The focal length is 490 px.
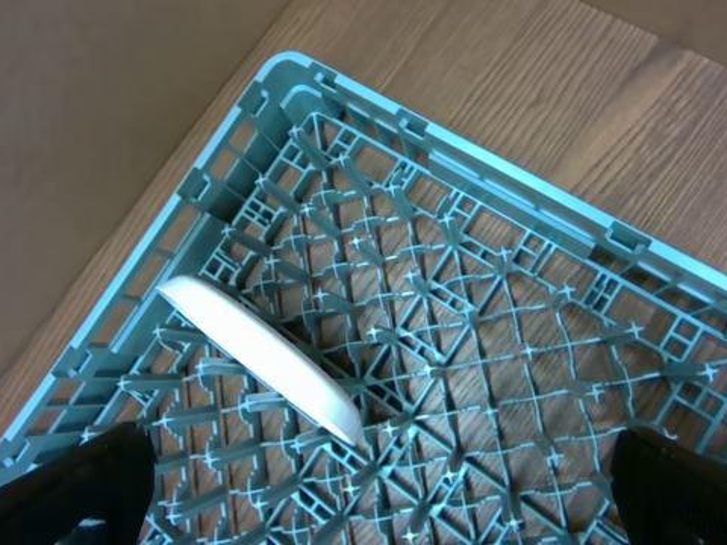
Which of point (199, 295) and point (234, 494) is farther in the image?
point (234, 494)

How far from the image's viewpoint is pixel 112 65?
45.6 centimetres

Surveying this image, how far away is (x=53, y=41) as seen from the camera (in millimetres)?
401

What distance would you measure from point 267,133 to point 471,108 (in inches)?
8.15

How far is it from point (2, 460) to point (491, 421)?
0.43 meters

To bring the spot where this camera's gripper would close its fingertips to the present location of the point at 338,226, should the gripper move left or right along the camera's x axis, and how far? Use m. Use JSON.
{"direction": "left", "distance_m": 0.028}

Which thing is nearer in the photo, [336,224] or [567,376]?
[567,376]

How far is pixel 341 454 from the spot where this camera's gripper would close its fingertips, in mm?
379

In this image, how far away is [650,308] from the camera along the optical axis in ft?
1.34

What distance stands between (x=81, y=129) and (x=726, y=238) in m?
0.59

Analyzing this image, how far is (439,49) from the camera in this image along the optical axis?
20.34 inches

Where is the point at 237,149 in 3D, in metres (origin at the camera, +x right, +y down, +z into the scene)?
(-0.128, -0.125, 0.502)

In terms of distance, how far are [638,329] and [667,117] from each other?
20.5 cm

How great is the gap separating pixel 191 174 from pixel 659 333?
1.403ft

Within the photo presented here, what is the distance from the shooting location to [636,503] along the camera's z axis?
0.09 metres

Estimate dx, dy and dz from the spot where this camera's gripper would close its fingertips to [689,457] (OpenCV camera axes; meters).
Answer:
(0.047, -0.006, -0.021)

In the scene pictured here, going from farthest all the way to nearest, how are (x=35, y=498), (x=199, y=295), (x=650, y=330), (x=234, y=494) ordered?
(x=234, y=494)
(x=650, y=330)
(x=199, y=295)
(x=35, y=498)

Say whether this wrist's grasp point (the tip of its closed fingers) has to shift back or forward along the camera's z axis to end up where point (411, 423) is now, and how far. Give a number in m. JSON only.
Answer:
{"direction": "forward", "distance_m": 0.344}

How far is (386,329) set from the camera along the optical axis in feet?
1.50

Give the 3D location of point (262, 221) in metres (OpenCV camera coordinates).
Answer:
(-0.105, -0.053, 0.519)

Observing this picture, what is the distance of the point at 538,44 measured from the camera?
0.49 metres

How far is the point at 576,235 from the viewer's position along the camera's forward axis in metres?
0.39

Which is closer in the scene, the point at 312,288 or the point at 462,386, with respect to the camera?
the point at 462,386

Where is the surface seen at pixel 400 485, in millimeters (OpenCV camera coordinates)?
(33, 189, 434)

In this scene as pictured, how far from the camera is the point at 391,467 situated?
437 mm

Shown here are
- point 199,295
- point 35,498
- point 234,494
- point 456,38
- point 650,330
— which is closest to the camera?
point 35,498

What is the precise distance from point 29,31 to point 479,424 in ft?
1.58
